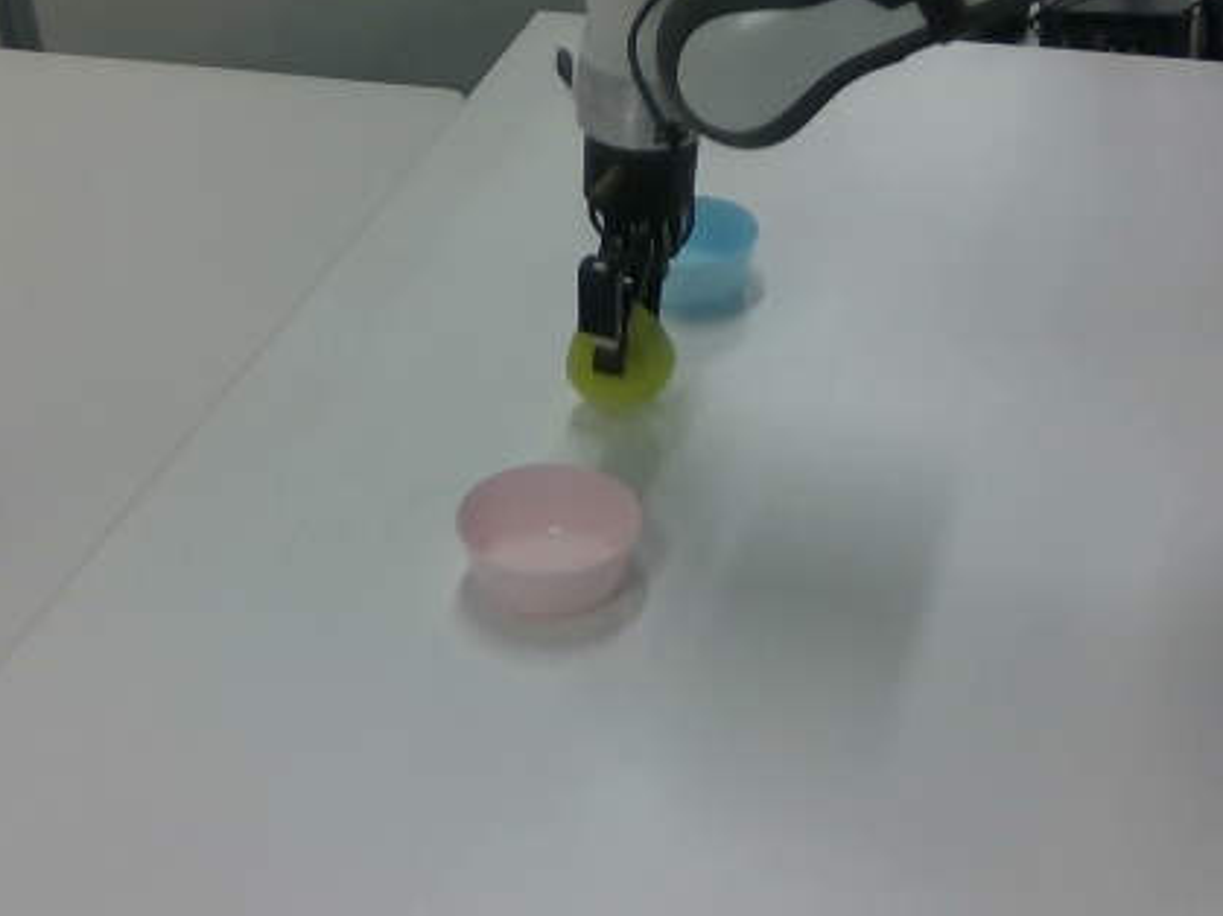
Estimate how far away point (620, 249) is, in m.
1.173
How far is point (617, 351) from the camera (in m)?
1.226
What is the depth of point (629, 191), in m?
1.149
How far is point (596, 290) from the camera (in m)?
1.176
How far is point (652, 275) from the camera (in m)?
1.264
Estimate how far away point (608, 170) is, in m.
1.147
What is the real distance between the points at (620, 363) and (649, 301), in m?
0.069
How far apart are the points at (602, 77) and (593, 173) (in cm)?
7.5
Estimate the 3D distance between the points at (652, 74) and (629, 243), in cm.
12.3
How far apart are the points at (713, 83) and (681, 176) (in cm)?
17.7
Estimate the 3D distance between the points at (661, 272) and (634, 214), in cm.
10.8
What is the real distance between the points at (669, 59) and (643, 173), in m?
0.149
